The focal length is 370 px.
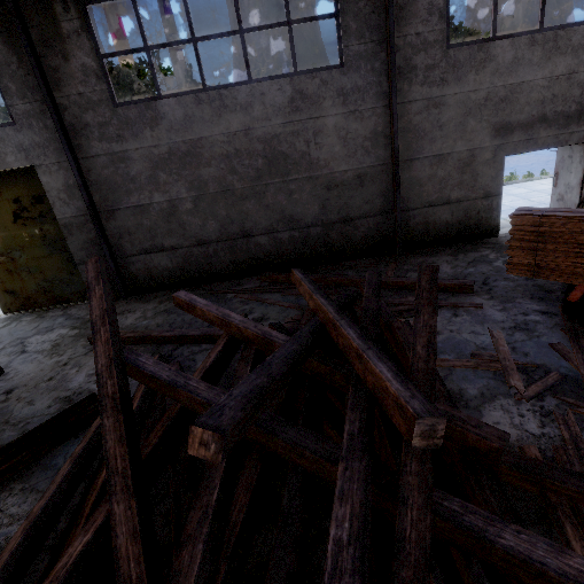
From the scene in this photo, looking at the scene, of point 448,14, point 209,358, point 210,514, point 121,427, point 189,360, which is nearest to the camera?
point 210,514

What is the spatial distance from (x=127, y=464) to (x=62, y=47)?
948 centimetres

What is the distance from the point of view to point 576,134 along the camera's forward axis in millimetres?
9511

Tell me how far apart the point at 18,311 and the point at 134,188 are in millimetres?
5513

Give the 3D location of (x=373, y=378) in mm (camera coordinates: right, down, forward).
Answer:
(700, 741, 3119)

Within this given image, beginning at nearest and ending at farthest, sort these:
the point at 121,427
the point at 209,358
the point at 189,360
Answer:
the point at 121,427 < the point at 209,358 < the point at 189,360

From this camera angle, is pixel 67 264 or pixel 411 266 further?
pixel 67 264

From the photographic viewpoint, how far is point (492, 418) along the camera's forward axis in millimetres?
4569

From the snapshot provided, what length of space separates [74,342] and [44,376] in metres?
1.36

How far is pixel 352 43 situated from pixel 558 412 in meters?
8.55

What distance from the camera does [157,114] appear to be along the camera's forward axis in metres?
9.06

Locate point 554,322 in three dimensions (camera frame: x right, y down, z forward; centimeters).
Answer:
(451, 54, 622)

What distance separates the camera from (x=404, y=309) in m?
7.30

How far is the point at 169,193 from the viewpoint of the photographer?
9795 millimetres

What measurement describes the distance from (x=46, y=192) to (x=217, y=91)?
5158 mm

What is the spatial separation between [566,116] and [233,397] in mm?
11198

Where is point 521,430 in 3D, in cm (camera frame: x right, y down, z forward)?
(275, 167, 432)

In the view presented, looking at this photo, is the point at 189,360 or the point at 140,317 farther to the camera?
the point at 140,317

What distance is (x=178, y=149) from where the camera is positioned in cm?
939

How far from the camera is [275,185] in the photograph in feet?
32.1

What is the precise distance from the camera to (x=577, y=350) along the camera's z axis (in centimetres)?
535

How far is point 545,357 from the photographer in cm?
545

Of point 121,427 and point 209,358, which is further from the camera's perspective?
point 209,358
